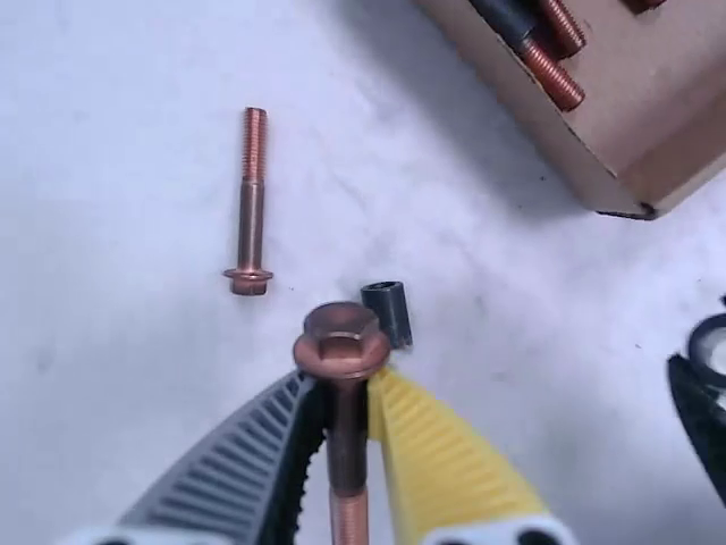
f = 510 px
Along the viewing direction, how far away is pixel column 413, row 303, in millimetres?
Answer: 218mm
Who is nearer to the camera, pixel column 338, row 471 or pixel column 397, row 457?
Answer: pixel column 397, row 457
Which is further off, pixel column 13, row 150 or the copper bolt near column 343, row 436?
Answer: pixel column 13, row 150
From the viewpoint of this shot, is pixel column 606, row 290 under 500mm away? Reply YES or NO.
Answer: YES
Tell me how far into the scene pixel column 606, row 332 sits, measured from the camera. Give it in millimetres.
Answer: 216mm
